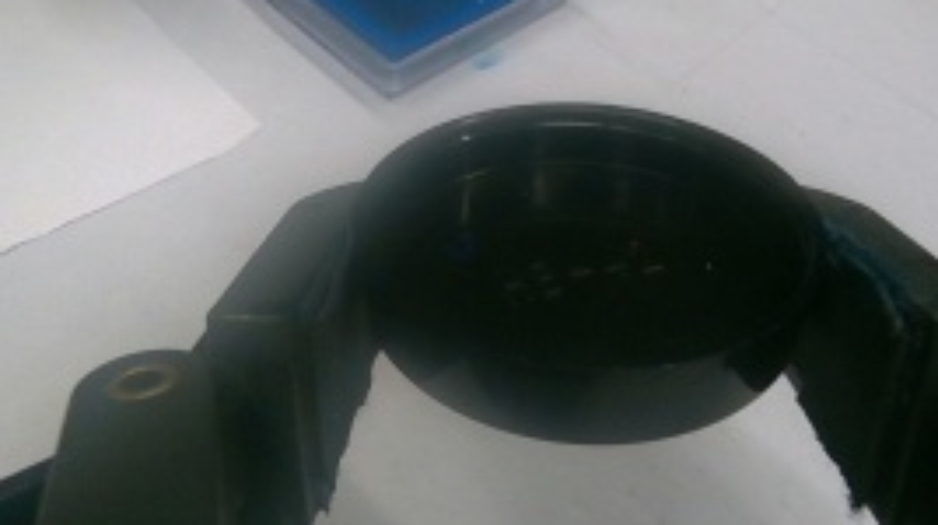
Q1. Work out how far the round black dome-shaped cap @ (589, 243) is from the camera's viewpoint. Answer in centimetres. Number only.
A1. 10.9

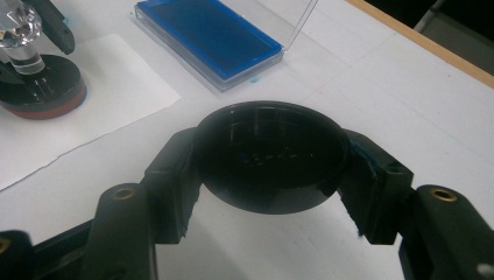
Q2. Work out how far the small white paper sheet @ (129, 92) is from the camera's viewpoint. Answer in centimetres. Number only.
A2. 20.6

